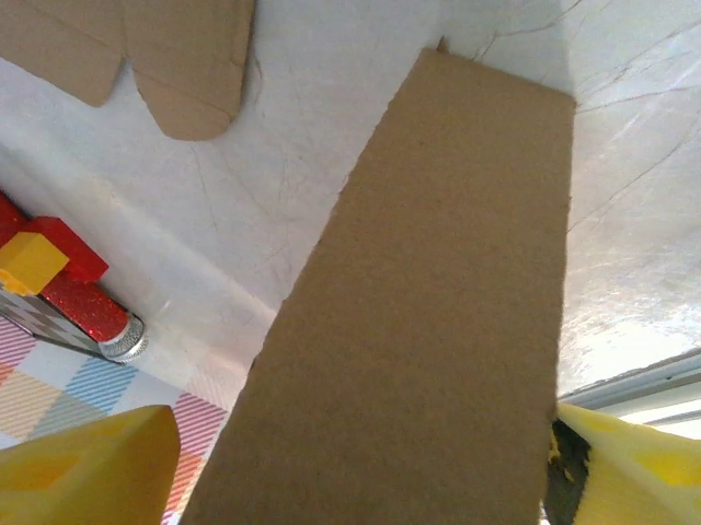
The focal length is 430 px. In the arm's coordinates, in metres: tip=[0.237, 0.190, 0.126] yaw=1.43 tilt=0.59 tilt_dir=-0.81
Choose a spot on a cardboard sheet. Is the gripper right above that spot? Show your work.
Cardboard sheet: at (395, 404)
Spot straight below the gripper: (468, 129)
Error right in the image ≈ 0.008 m (measured parallel to the ground, though from here the point appears left of the landing spot)
Error up in the image ≈ 0.019 m (measured parallel to the ground, though from here the point appears below the landing spot)
Image right, in the arm's axes = (cos(yaw), sin(yaw)) = (cos(1.43), sin(1.43)) = (0.140, 0.990)
Image up, in the arm's axes = (-sin(yaw), cos(yaw)) = (-0.990, 0.140)
Move = error right × image right + error up × image up = 0.008 × (0.140, 0.990) + 0.019 × (-0.990, 0.140) = (-0.018, 0.011) m
Goal = tip + move = (0.237, 0.190) + (-0.018, 0.011) = (0.219, 0.201) m
Length of the move = √((-0.018)² + 0.011²) = 0.021 m
Lined up (within 0.02 m)? 0.021 ≥ 0.02, so no
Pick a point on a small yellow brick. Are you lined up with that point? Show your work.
Small yellow brick: at (30, 261)
Spot straight below the gripper: (468, 129)
Error right in the image ≈ -0.301 m
Error up in the image ≈ -0.165 m
Image right, in the arm's axes = (cos(yaw), sin(yaw)) = (cos(1.43), sin(1.43)) = (0.140, 0.990)
Image up, in the arm's axes = (-sin(yaw), cos(yaw)) = (-0.990, 0.140)
Move = error right × image right + error up × image up = -0.301 × (0.140, 0.990) + (-0.165) × (-0.990, 0.140) = (0.121, -0.321) m
Goal = tip + move = (0.237, 0.190) + (0.121, -0.321) = (0.358, -0.131) m
Length of the move = √(0.121² + (-0.321)²) = 0.343 m
Lined up (within 0.02 m)? 0.343 ≥ 0.02, so no
